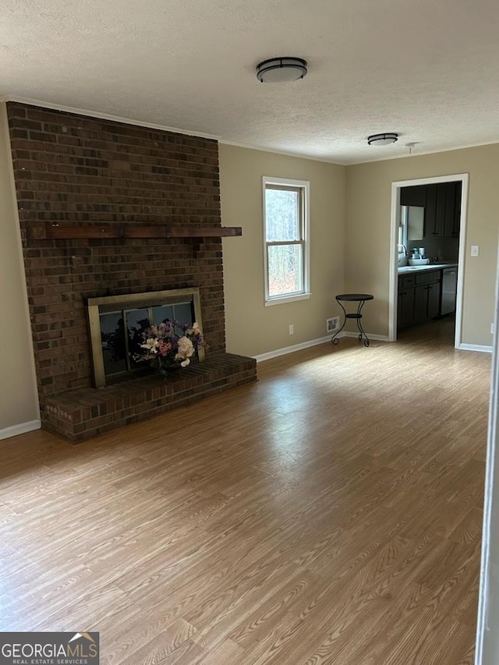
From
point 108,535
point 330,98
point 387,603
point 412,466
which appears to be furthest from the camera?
point 330,98

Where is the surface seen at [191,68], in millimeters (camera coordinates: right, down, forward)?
(-345, -1566, 2861)

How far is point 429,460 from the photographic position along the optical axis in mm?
3037

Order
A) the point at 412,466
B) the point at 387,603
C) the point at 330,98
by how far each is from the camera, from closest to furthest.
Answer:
the point at 387,603 < the point at 412,466 < the point at 330,98

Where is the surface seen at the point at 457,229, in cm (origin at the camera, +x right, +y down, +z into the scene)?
(357, -177, 827)

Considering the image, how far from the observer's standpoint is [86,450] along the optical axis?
132 inches

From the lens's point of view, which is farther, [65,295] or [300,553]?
[65,295]

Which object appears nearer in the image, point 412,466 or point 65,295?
point 412,466

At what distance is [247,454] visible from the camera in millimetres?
3197

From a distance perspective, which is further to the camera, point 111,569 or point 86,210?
point 86,210

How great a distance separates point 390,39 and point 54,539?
303 centimetres

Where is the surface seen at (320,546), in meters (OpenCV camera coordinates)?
(0.32, 0.98, 2.21)

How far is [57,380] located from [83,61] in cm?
223

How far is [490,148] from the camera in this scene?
214 inches

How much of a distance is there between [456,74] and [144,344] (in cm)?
299

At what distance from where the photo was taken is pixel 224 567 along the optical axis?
6.84ft

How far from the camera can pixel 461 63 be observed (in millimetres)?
2887

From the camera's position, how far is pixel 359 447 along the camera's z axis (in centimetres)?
327

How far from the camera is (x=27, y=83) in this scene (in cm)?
305

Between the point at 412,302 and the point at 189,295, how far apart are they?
3.90 metres

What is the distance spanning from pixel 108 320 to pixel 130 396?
0.69 metres

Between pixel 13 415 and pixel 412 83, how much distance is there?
3.68 metres

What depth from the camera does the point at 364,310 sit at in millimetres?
6863
